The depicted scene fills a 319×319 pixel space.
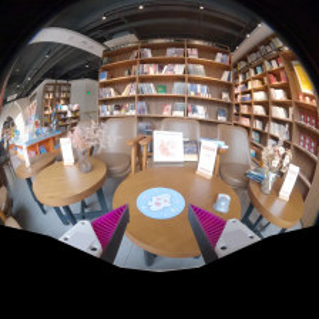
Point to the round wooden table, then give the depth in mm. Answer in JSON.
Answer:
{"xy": [160, 240], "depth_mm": 330}

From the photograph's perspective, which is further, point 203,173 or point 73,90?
point 73,90

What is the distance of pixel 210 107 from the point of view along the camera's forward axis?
6.873 feet

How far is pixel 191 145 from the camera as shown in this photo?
1.239m

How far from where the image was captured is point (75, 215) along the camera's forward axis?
77.2 cm

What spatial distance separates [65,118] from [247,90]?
654.3 cm

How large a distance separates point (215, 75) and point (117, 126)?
2053 millimetres

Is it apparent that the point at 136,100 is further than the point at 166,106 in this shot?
No

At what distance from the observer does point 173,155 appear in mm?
1171

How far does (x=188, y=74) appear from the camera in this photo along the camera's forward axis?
1721 millimetres

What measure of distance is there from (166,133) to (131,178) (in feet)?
2.142

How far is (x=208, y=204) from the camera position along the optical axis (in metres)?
0.491

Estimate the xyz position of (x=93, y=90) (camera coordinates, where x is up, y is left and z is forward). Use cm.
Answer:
(340.7, 329.5, 484.2)

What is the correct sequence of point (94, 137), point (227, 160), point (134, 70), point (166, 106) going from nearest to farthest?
point (94, 137), point (227, 160), point (134, 70), point (166, 106)

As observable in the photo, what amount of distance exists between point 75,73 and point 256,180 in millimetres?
6457

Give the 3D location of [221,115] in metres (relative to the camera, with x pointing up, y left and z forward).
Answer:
(0.781, -1.125, 1.975)

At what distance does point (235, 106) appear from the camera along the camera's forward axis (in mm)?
3526

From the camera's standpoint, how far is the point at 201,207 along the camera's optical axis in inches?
18.72
